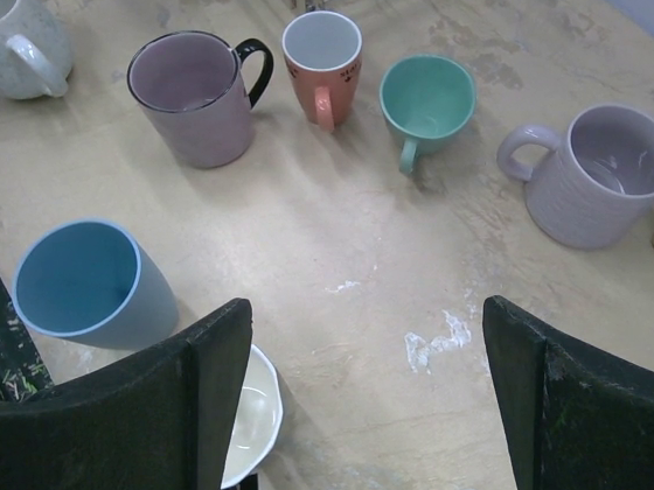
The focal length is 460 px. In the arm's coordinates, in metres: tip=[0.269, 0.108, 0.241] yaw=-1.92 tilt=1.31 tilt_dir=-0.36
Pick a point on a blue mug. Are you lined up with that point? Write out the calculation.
Blue mug: at (88, 286)
Where the gripper would land if lowered vertically: (362, 396)
Gap right in the picture ≈ -0.203 m
Gap up in the picture ≈ 0.072 m
Picture right, in the arm's axes = (cos(yaw), sin(yaw)) = (cos(-1.92), sin(-1.92)) = (-0.342, -0.940)
Picture up, in the arm's axes = (-sin(yaw), cos(yaw)) = (0.940, -0.342)
Move = gap right × picture right + gap up × picture up = -0.203 × (-0.342, -0.940) + 0.072 × (0.940, -0.342) = (0.137, 0.166) m
Target = tip + move = (0.269, 0.108) + (0.137, 0.166) = (0.406, 0.274) m
Distance to move = √(0.137² + 0.166²) = 0.215 m
Lined up (within 0.02 m)? 0.215 ≥ 0.02, so no
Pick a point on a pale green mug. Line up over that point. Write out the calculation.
Pale green mug: at (428, 92)
Where the gripper would land if lowered vertically: (362, 396)
Gap right in the picture ≈ 0.064 m
Gap up in the picture ≈ 0.279 m
Picture right, in the arm's axes = (cos(yaw), sin(yaw)) = (cos(-1.92), sin(-1.92)) = (-0.342, -0.940)
Picture up, in the arm's axes = (-sin(yaw), cos(yaw)) = (0.940, -0.342)
Move = gap right × picture right + gap up × picture up = 0.064 × (-0.342, -0.940) + 0.279 × (0.940, -0.342) = (0.240, -0.156) m
Target = tip + move = (0.269, 0.108) + (0.240, -0.156) = (0.509, -0.048) m
Distance to move = √(0.240² + (-0.156)²) = 0.286 m
Lined up already (within 0.02 m)? 0.286 ≥ 0.02, so no
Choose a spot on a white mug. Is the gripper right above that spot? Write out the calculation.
White mug: at (30, 57)
Where the gripper would land if lowered vertically: (362, 396)
Gap right in the picture ≈ -0.285 m
Gap up in the picture ≈ 0.270 m
Picture right, in the arm's axes = (cos(yaw), sin(yaw)) = (cos(-1.92), sin(-1.92)) = (-0.342, -0.940)
Picture up, in the arm's axes = (-sin(yaw), cos(yaw)) = (0.940, -0.342)
Move = gap right × picture right + gap up × picture up = -0.285 × (-0.342, -0.940) + 0.270 × (0.940, -0.342) = (0.351, 0.176) m
Target = tip + move = (0.269, 0.108) + (0.351, 0.176) = (0.620, 0.284) m
Distance to move = √(0.351² + 0.176²) = 0.393 m
Lined up (within 0.02 m)? 0.393 ≥ 0.02, so no
